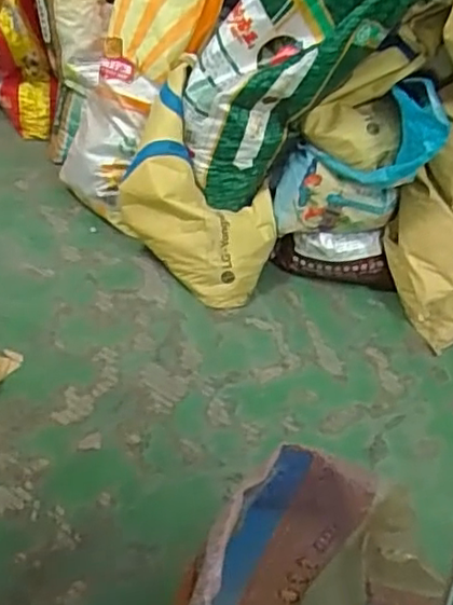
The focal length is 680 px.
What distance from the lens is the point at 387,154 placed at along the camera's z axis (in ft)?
4.67

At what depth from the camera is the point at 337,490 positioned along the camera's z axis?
2.005 feet

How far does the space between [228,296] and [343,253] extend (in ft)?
0.94

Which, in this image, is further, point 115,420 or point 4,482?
point 115,420

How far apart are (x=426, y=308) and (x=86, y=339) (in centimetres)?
73.1

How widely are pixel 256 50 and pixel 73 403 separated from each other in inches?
31.86

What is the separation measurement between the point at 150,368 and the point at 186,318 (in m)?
0.16

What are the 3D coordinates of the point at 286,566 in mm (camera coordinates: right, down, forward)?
(65, 290, 764)

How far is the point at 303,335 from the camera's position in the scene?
149.2 centimetres

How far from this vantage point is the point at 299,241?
5.104 ft

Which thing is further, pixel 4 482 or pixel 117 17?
pixel 117 17

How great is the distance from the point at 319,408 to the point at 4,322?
67.7cm

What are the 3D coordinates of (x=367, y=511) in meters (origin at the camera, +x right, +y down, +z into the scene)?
(0.124, 0.184, 0.611)

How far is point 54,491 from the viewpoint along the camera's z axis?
1.15 metres

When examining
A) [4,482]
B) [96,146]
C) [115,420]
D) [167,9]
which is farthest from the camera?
[96,146]

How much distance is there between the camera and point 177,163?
4.923 feet

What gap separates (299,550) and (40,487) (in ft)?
1.91

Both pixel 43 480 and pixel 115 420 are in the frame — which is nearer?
pixel 43 480

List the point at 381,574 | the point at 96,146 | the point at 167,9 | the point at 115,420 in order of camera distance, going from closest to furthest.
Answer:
1. the point at 381,574
2. the point at 115,420
3. the point at 167,9
4. the point at 96,146

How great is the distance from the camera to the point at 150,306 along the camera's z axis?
150.5cm

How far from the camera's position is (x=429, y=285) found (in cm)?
147.8

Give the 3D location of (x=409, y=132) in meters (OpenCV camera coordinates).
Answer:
(0.350, -0.326, 1.304)

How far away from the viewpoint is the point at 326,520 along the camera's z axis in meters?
0.64
